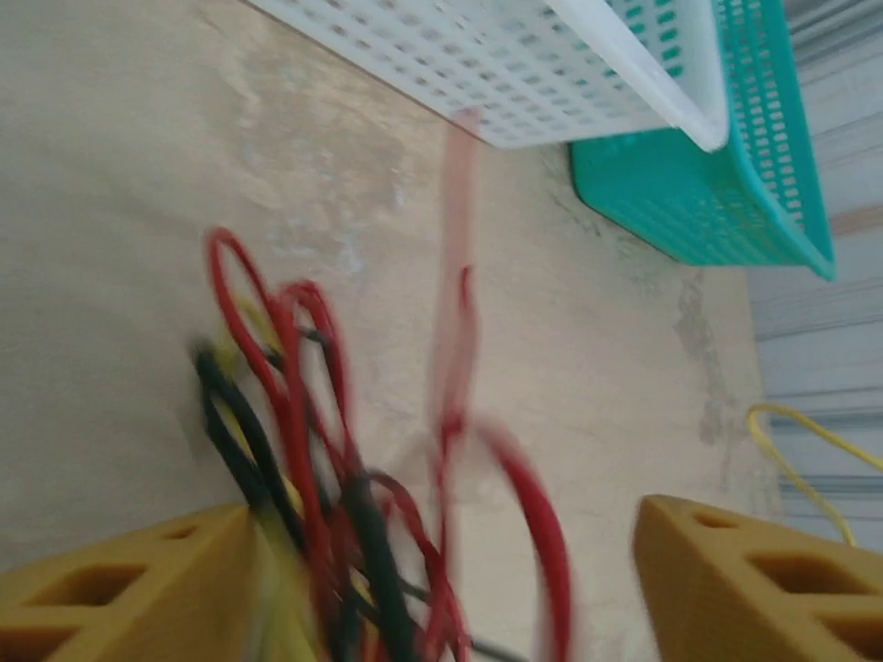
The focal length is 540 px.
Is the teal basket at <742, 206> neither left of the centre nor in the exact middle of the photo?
yes

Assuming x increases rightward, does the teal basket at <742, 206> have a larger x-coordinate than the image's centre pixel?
yes

